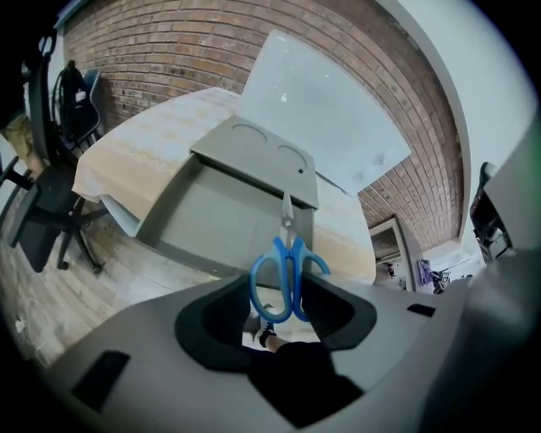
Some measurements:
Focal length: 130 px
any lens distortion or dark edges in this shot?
Yes, strong fisheye distortion with dark corners

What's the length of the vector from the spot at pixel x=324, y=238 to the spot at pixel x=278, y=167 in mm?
roughly 181 millimeters

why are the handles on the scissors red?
They aren't red, the scissors' handles are blue.

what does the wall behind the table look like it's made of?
Brick

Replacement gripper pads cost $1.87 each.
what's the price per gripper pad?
$1.87 each

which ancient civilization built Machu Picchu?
The Inca

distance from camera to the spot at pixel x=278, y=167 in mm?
The camera is 233 millimeters from the spot at pixel x=278, y=167.

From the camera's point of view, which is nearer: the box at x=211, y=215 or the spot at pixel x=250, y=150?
The box at x=211, y=215, it seems.

